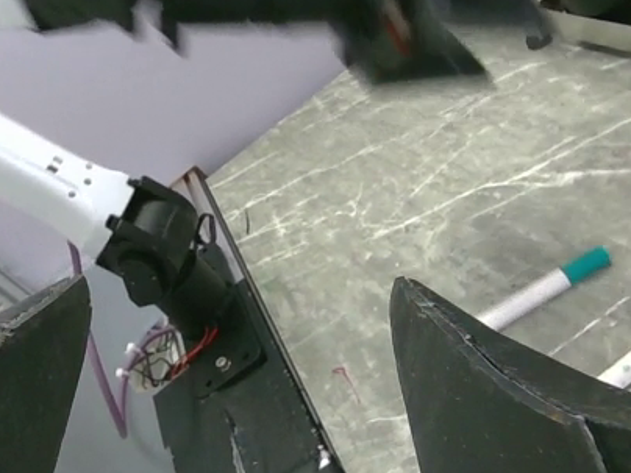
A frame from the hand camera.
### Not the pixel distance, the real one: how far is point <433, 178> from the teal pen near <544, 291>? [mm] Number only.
174

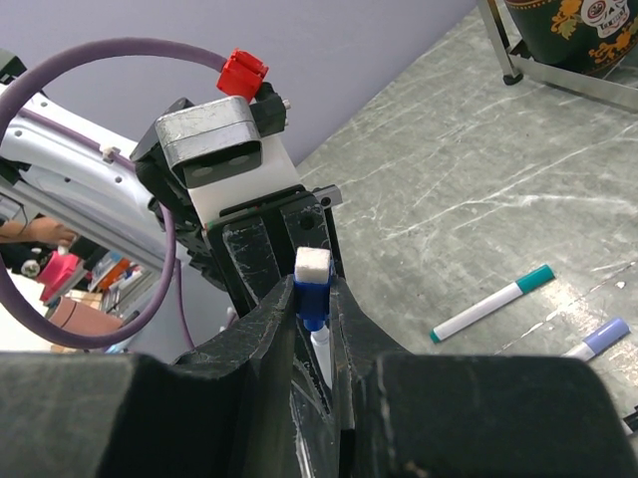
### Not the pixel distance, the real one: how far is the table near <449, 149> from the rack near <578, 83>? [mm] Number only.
156

